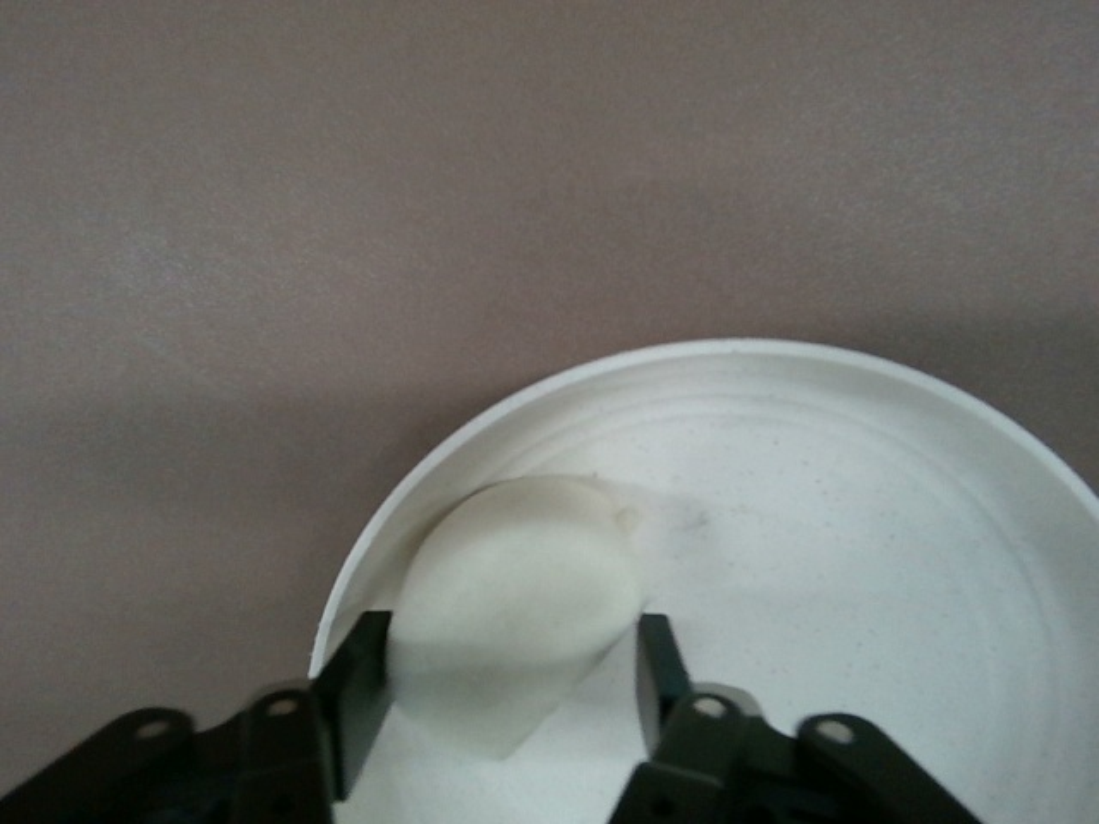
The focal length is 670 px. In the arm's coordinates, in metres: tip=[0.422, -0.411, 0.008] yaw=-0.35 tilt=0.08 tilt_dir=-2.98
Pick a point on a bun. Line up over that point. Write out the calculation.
Bun: at (514, 611)
Where the gripper would land: (513, 670)
Error right in the picture ≈ 0.004 m
Error up in the picture ≈ 0.025 m
Picture right, in the arm's axes = (cos(yaw), sin(yaw)) = (cos(-0.35), sin(-0.35)) = (0.939, -0.343)
Picture up, in the arm's axes = (-sin(yaw), cos(yaw)) = (0.343, 0.939)
Move = error right × picture right + error up × picture up = 0.004 × (0.939, -0.343) + 0.025 × (0.343, 0.939) = (0.012, 0.022) m
New position = tip + move = (0.422, -0.411) + (0.012, 0.022) = (0.434, -0.389) m
Distance to move = √(0.012² + 0.022²) = 0.025 m
Lined up to begin with (within 0.02 m)? 0.025 ≥ 0.02, so no
